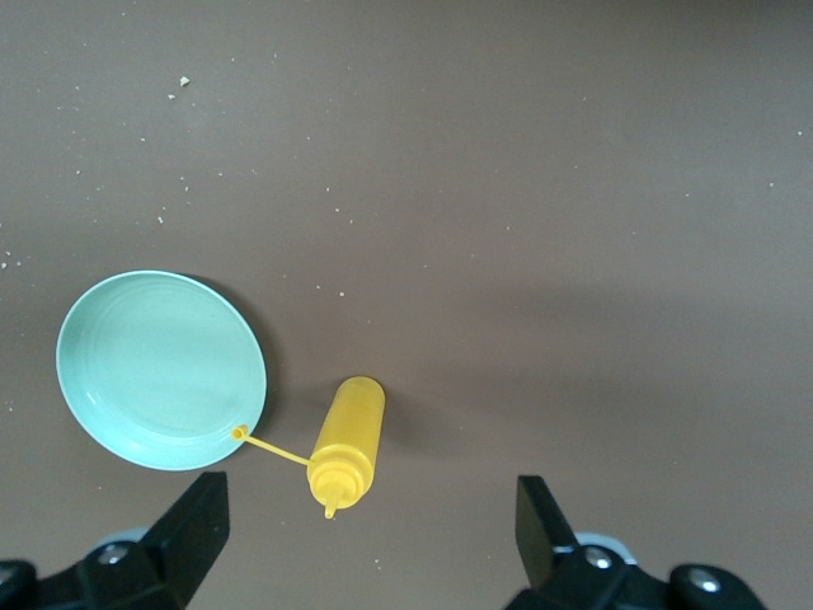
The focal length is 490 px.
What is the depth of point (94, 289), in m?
0.438
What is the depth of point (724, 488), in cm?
49.6
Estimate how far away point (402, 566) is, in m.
0.528
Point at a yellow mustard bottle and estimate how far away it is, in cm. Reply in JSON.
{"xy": [343, 460], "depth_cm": 34.2}
